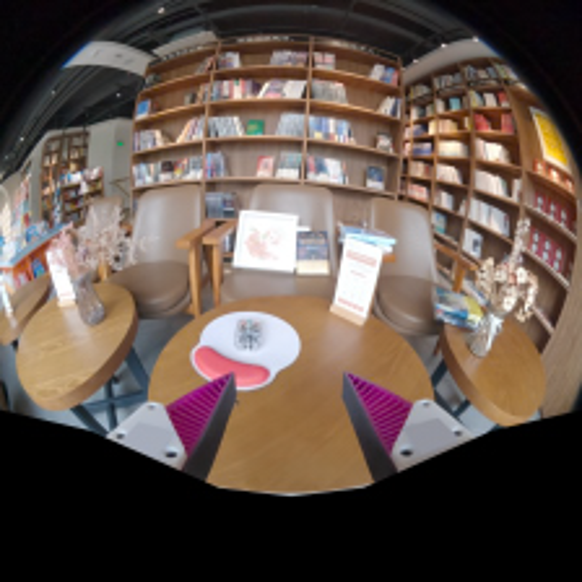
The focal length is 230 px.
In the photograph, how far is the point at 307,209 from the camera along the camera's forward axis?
1142 millimetres

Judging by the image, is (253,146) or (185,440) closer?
(185,440)

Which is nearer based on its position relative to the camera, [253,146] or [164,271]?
[164,271]

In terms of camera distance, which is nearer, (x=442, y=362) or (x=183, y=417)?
(x=183, y=417)

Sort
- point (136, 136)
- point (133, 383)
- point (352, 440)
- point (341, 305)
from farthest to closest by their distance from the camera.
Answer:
point (136, 136) → point (133, 383) → point (341, 305) → point (352, 440)

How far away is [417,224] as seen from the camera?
3.802ft

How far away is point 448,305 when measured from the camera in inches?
25.13

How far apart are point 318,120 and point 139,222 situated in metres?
1.60

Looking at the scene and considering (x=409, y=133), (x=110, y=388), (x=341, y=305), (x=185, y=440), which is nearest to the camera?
(x=185, y=440)

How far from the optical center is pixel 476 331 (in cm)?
49.2

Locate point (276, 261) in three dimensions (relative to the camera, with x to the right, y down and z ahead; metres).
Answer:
(-0.070, -0.141, 1.095)

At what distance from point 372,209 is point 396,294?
488 millimetres

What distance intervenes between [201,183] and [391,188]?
1837mm

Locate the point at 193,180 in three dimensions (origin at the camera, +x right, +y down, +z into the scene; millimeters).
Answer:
(-903, -1014, 1790)

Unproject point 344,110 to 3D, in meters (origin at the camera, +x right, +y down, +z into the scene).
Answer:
(0.480, -1.629, 1.528)

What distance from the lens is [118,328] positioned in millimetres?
473

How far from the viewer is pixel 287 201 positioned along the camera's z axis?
113.4 cm

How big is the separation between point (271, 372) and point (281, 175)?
5.959 ft

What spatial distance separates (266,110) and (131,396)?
7.949 feet

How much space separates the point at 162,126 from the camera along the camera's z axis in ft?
5.22

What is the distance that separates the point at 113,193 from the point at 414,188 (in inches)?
240.43

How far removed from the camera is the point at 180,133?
169.1 cm

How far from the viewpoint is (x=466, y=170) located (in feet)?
6.10
